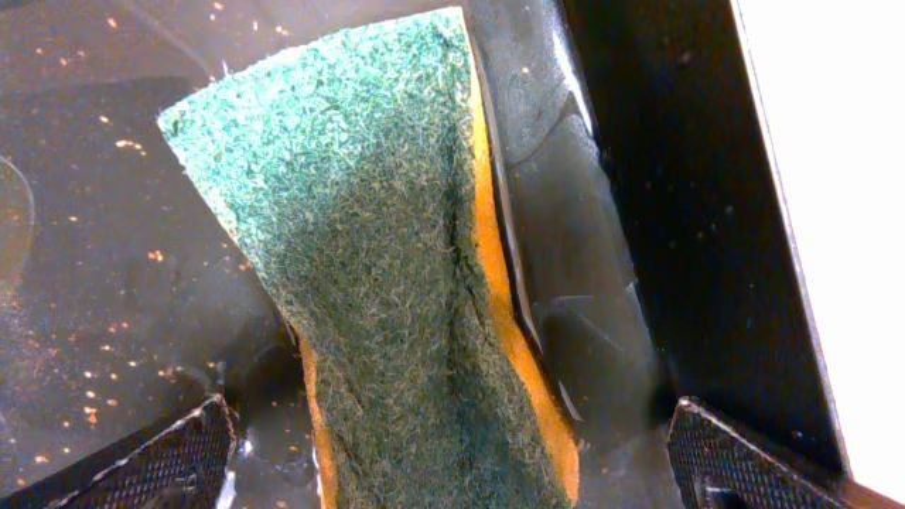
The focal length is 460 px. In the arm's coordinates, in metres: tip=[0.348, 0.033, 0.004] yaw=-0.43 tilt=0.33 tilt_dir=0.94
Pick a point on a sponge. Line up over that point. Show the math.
Sponge: pixel (331, 149)
Going straight down, the gripper lands at: (447, 419)
Gap right in the picture ≈ -0.021 m
Gap up in the picture ≈ 0.054 m
Picture right, in the arm's axes = (cos(yaw), sin(yaw)) = (cos(-0.43), sin(-0.43)) = (0.909, -0.417)
Picture up, in the arm's axes = (-sin(yaw), cos(yaw)) = (0.417, 0.909)
Move = gap right × picture right + gap up × picture up = -0.021 × (0.909, -0.417) + 0.054 × (0.417, 0.909) = (0.003, 0.058) m
Target = tip + move = (0.348, 0.033) + (0.003, 0.058) = (0.351, 0.091) m
Length of the move = √(0.003² + 0.058²) = 0.058 m
Already lined up (within 0.02 m)? 0.058 ≥ 0.02, so no
